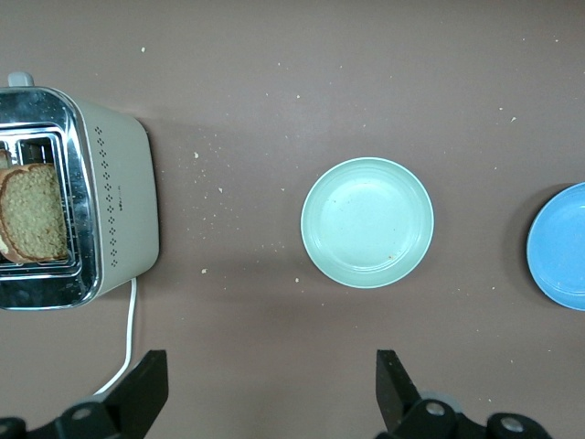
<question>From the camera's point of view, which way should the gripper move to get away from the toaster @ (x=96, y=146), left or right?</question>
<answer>right</answer>
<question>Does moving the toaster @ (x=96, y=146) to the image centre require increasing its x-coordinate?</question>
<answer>yes</answer>
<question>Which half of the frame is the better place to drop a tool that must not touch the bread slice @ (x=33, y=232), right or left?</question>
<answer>right</answer>
